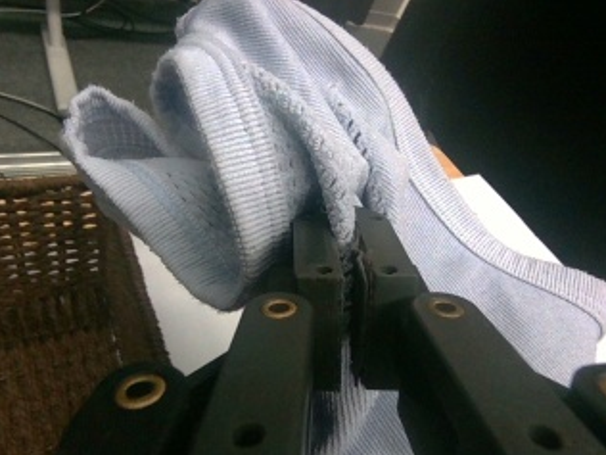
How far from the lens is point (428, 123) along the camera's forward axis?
4.770ft

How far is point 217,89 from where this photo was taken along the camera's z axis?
0.313 ft

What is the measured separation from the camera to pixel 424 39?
1364 millimetres

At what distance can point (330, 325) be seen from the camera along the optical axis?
0.080 m

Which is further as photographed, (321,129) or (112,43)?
(112,43)

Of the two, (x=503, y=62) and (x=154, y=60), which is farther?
(x=154, y=60)

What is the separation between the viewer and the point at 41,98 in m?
1.297

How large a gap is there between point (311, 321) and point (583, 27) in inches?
44.09

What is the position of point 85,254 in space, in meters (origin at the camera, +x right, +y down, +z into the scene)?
(-0.152, 0.019, 0.289)

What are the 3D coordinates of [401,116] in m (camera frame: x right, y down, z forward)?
(0.032, -0.037, 0.137)

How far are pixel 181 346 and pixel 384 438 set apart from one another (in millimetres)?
252

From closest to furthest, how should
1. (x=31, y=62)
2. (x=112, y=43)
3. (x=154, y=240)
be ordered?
(x=154, y=240) → (x=31, y=62) → (x=112, y=43)

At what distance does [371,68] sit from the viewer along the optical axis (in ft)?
0.435

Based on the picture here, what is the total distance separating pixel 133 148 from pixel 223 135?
0.050m

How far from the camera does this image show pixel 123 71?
1.519 meters

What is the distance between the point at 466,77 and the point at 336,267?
1325 mm

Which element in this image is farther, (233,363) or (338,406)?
(338,406)

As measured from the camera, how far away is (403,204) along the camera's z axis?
0.423ft

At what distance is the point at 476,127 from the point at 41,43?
1.490 m

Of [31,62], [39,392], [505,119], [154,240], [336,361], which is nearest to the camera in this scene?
[336,361]

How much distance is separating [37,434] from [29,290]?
0.096 metres

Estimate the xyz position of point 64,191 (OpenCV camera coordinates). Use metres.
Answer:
(-0.140, -0.021, 0.242)

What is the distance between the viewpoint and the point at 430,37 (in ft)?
4.424
